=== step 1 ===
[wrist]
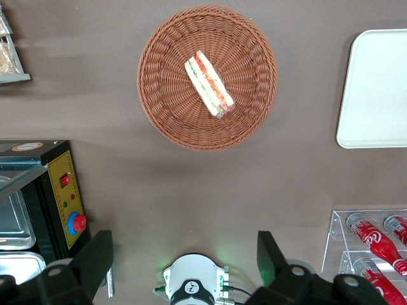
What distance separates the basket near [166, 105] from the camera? 573 mm
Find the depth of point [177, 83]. 556 mm
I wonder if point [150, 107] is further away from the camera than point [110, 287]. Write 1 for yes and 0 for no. 0
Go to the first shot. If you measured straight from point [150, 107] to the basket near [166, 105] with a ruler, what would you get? 46 mm
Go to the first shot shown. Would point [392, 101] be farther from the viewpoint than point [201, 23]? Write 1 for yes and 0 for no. 1
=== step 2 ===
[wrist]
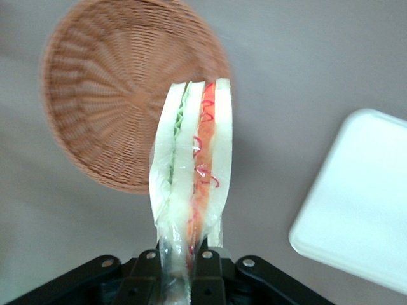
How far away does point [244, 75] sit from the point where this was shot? 384 mm
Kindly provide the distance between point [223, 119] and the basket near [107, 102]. 305 mm
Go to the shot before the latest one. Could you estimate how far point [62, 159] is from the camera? 585 mm
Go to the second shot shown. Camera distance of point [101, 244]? 497 mm
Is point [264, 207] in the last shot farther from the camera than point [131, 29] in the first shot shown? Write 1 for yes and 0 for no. 0
